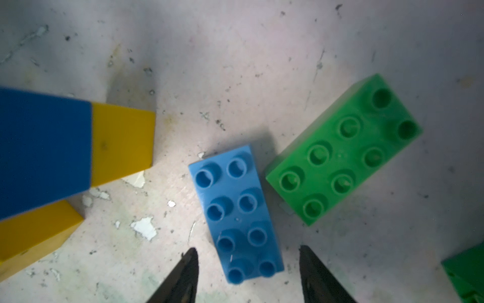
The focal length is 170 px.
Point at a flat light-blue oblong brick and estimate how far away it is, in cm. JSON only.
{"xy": [237, 213], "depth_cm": 8.5}
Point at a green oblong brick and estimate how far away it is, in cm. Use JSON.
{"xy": [343, 155], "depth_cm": 7.7}
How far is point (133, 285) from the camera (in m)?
0.12
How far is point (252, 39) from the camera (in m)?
0.09
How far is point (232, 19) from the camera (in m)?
0.09
